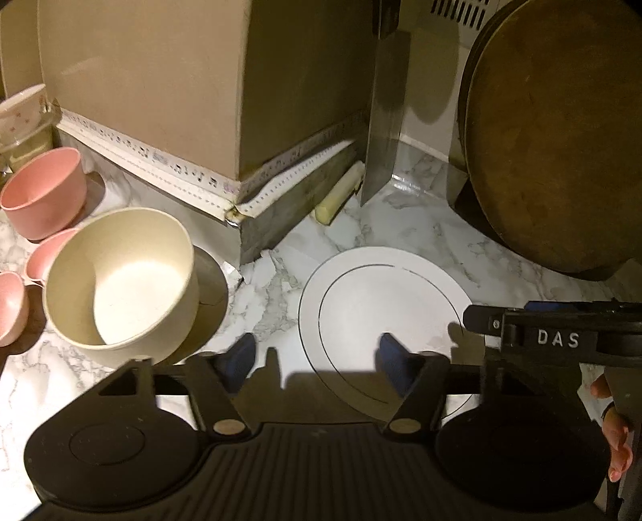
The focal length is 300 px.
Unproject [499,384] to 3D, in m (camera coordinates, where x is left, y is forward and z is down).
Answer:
(-0.053, 0.070, 0.034)

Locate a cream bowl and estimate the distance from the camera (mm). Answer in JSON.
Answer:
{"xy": [120, 280], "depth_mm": 212}

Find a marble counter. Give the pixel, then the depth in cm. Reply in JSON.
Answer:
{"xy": [421, 228], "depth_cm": 32.0}

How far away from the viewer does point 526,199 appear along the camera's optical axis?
26.9 centimetres

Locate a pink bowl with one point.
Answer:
(43, 192)

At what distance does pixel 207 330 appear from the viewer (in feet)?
0.666

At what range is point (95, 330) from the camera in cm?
17.7

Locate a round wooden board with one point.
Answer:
(562, 140)

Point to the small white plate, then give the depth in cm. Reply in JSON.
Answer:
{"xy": [384, 304], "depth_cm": 24.3}

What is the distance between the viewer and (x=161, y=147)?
0.214 metres

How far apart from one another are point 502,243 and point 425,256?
0.135 meters

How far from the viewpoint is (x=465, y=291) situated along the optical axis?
0.271 metres

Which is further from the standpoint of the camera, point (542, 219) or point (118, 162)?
point (542, 219)

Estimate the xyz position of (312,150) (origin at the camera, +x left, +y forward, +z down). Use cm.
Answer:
(0.5, 26.9, -10.9)

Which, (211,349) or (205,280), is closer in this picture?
(211,349)

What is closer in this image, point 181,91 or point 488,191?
point 181,91

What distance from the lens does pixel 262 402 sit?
177 mm

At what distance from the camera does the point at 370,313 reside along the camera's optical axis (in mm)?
236

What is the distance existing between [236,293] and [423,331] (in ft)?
0.504

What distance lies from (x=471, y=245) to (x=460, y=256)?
32mm

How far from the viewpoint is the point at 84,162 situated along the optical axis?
11.25 inches

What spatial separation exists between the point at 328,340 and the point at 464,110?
0.794 feet
